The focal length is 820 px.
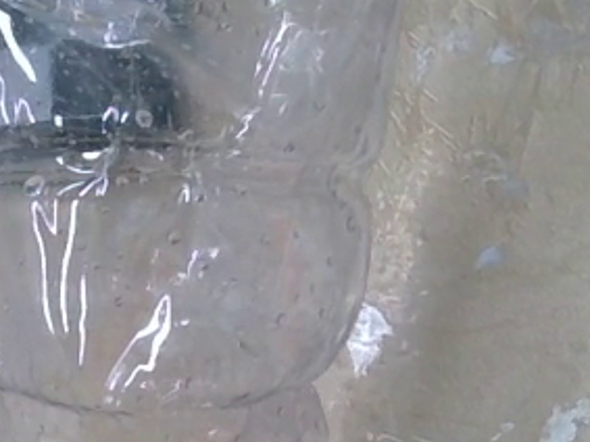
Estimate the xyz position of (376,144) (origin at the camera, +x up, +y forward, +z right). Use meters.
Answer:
(0.026, 0.303, 0.028)

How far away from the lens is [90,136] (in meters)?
0.080

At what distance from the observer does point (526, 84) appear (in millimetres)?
305

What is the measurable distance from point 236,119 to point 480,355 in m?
0.208

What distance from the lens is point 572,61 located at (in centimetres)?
30.5

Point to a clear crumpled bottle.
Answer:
(130, 249)

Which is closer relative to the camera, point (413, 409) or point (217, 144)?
point (217, 144)

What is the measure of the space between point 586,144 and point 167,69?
237mm

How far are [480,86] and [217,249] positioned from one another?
24.4 cm

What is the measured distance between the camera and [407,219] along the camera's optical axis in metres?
0.296

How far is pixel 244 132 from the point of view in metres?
0.083

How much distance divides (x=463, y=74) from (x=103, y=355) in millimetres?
254

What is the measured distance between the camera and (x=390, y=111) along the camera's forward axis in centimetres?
31.2

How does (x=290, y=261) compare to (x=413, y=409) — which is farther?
(x=413, y=409)

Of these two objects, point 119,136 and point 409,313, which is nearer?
point 119,136

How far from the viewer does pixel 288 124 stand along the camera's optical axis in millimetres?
85

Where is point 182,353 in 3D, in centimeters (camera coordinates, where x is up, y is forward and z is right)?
(-1.3, 7.9, -1.1)

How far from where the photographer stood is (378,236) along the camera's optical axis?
0.296 m
